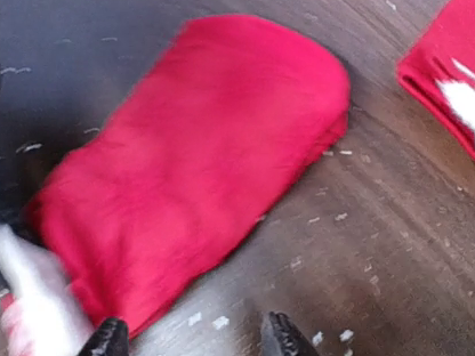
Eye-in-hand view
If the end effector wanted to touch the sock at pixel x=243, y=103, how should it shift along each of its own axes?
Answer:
Shift 1.9 centimetres to the right, 3.7 centimetres up and 7.5 centimetres forward.
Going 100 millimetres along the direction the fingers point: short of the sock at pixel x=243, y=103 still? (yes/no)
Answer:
no
